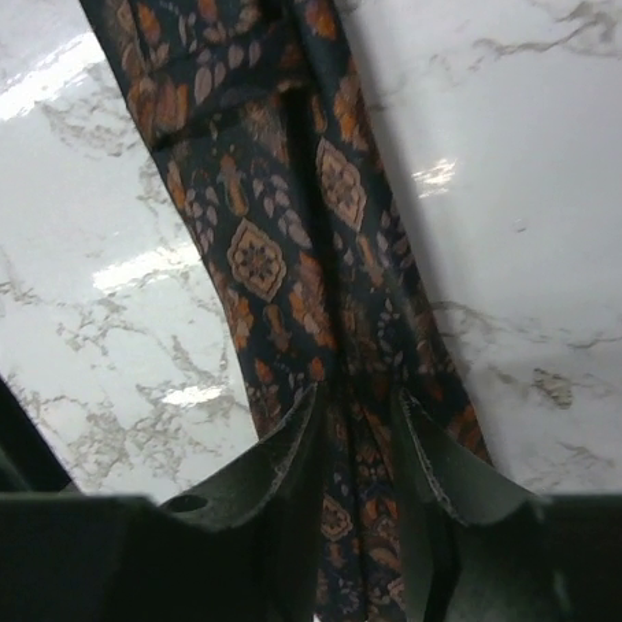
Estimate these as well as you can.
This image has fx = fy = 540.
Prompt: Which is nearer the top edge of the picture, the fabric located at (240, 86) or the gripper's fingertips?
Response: The fabric located at (240, 86)

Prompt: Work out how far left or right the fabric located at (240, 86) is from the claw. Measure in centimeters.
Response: Left: 2.5 cm

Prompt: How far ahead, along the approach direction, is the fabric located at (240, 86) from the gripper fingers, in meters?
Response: Roughly 0.035 m

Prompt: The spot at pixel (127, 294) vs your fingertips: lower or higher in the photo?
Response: Higher

